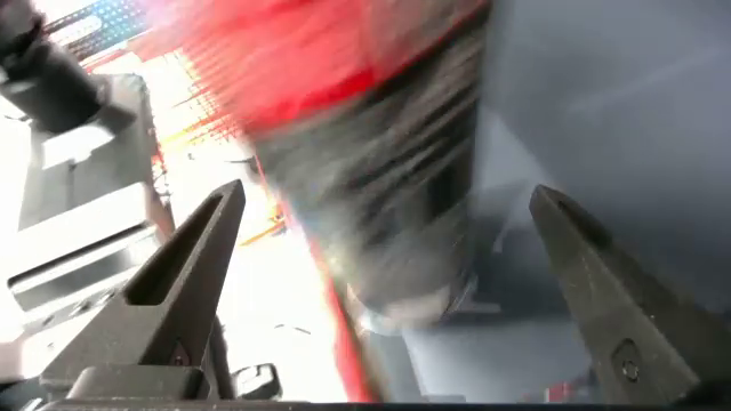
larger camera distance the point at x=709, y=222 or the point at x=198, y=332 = point at x=709, y=222
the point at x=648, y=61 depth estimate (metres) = 0.240
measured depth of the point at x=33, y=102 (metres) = 0.391
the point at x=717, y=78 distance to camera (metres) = 0.221
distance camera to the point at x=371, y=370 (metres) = 0.179
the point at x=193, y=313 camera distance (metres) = 0.084
